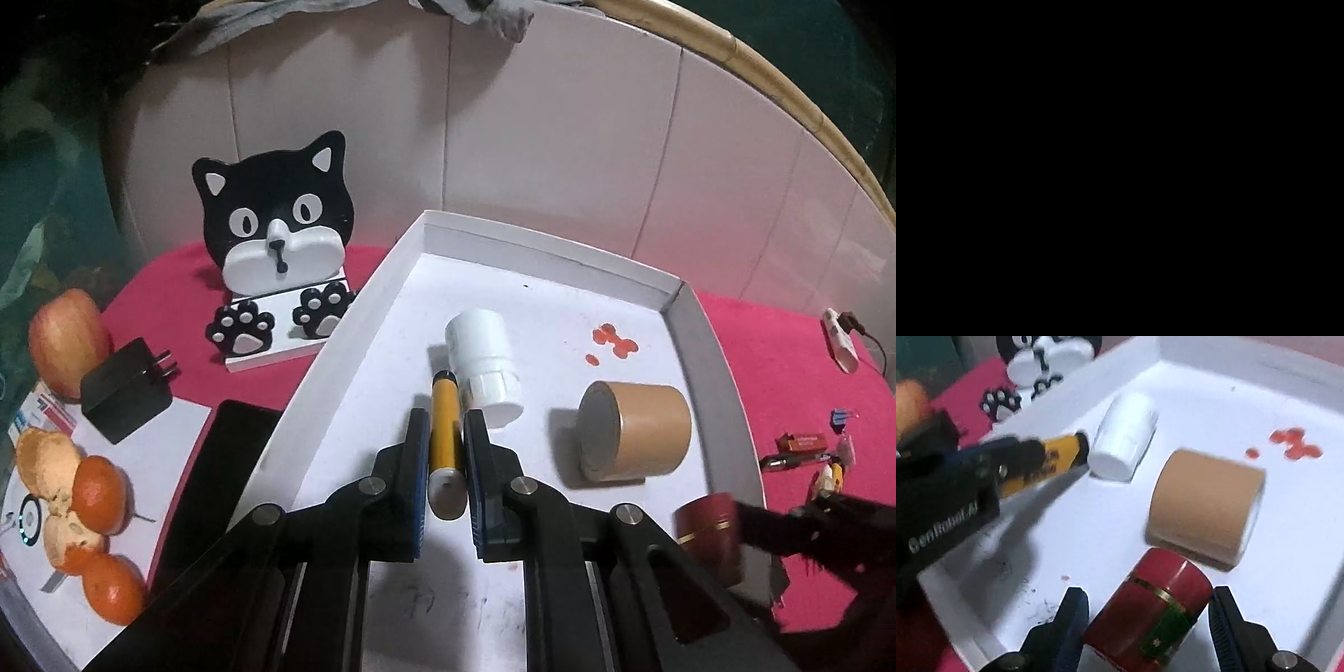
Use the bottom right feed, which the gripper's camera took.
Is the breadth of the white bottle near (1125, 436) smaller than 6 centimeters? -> Yes.
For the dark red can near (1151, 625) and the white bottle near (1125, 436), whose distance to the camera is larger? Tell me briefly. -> Looks like the white bottle.
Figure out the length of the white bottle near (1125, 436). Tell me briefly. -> 6.7 centimeters end to end.
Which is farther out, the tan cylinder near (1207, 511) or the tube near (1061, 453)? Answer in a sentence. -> The tube sits farther back.
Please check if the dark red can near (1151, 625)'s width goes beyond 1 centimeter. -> Yes.
